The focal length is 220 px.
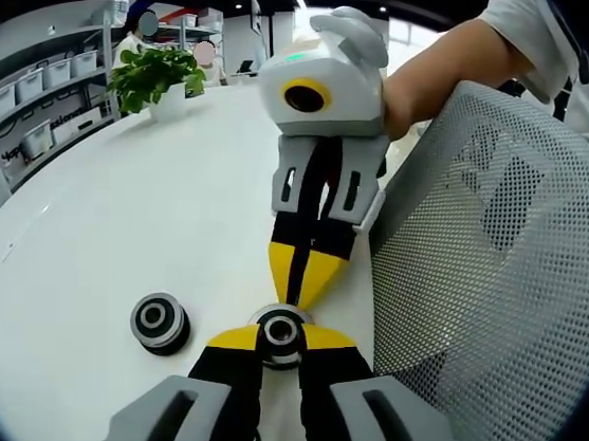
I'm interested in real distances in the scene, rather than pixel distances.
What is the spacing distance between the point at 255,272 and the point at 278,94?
132 millimetres

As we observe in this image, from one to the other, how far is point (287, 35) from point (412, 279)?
5.72 meters

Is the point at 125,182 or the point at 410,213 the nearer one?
the point at 410,213

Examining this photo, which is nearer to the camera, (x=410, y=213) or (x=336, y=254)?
(x=336, y=254)

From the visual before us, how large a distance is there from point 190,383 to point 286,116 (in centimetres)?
14.8

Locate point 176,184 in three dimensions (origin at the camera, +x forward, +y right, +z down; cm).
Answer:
(28.4, -16.8, -5.2)

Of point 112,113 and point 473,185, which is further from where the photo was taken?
point 112,113

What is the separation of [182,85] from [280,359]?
32.74 inches

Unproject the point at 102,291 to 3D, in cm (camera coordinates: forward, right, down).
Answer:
(14.3, -17.8, 6.5)

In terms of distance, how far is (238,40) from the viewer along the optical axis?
3.81 meters

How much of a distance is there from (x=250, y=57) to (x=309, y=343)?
5.57 meters

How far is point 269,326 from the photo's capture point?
0.12m

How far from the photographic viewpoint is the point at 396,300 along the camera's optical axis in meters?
0.17

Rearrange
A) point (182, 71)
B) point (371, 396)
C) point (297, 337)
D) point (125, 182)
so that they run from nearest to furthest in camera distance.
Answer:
1. point (371, 396)
2. point (297, 337)
3. point (125, 182)
4. point (182, 71)

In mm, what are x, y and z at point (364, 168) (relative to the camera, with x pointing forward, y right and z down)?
(134, 44, -33)

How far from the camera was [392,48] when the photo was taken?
367.0 centimetres

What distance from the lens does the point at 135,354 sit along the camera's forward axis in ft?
0.35

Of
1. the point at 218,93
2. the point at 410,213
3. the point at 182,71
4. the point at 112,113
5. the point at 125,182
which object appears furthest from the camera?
the point at 112,113

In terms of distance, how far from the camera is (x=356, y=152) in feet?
0.45

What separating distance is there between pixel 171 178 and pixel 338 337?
31.5 cm

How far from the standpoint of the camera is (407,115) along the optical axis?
170mm

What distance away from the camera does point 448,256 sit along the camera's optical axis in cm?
14.3

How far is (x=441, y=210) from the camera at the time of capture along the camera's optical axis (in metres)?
0.17
